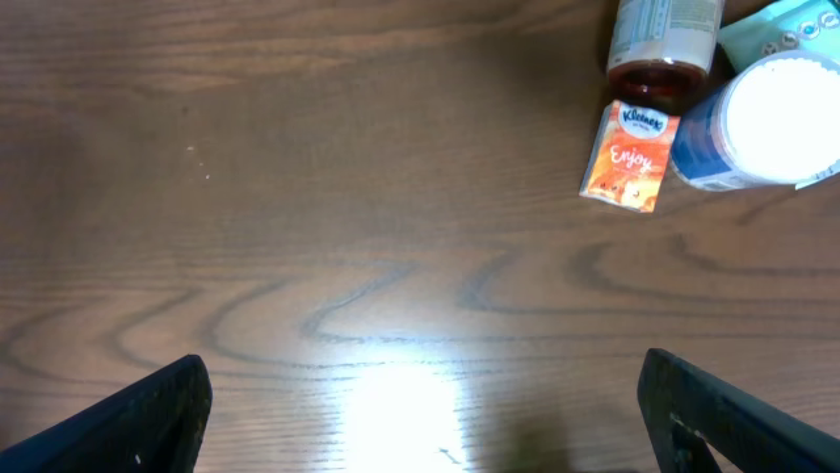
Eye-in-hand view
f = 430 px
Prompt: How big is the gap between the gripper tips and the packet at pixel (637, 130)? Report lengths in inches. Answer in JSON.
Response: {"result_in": 11.5}

